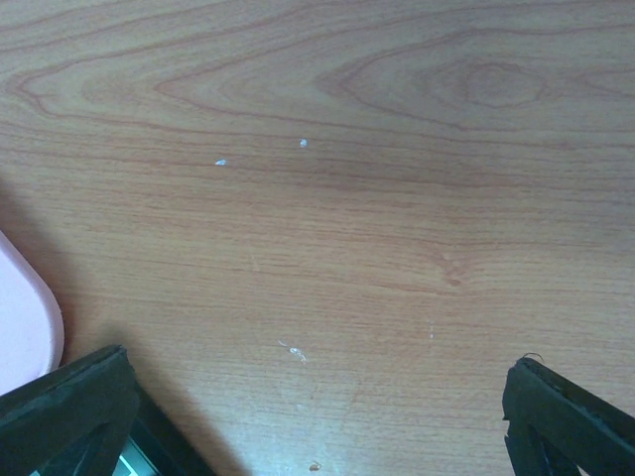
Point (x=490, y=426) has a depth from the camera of 14.7 cm.
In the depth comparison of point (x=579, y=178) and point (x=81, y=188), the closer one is point (x=579, y=178).
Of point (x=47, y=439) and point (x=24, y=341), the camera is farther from point (x=24, y=341).
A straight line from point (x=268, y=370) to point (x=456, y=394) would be 7.5 cm long.
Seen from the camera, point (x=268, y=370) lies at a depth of 15.9 cm.
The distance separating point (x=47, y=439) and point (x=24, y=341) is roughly 13.7 cm.
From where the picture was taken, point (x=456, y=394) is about 14.9 cm away.
